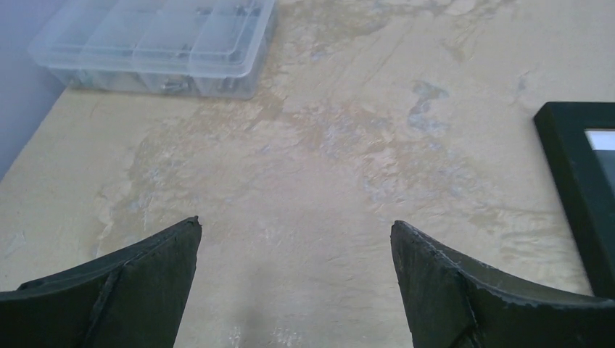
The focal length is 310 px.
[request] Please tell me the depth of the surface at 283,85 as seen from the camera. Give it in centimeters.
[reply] About 29.0 cm
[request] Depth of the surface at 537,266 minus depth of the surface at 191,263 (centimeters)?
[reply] About 6.0 cm
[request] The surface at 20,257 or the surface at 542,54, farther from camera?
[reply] The surface at 542,54
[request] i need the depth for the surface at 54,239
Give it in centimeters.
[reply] About 22.7 cm
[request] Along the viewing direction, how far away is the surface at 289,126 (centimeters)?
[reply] About 26.6 cm
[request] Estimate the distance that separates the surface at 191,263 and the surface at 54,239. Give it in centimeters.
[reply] About 16.5 cm
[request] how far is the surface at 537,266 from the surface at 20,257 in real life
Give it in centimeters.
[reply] About 35.5 cm
